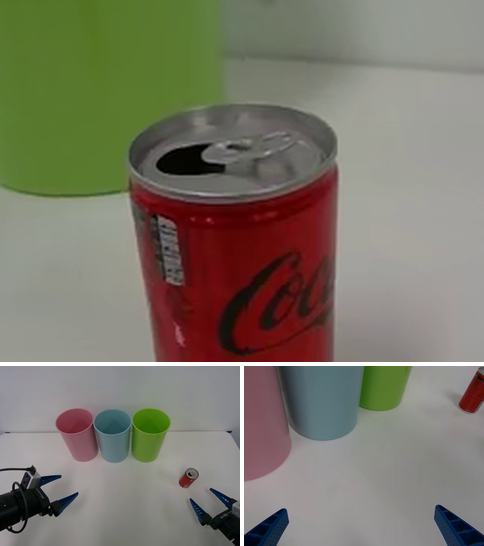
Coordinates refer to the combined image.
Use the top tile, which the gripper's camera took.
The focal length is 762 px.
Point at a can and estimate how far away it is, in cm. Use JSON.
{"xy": [236, 293], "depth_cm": 17.9}
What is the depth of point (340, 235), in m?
0.338
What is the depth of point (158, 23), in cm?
35.5
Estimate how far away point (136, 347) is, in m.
0.286
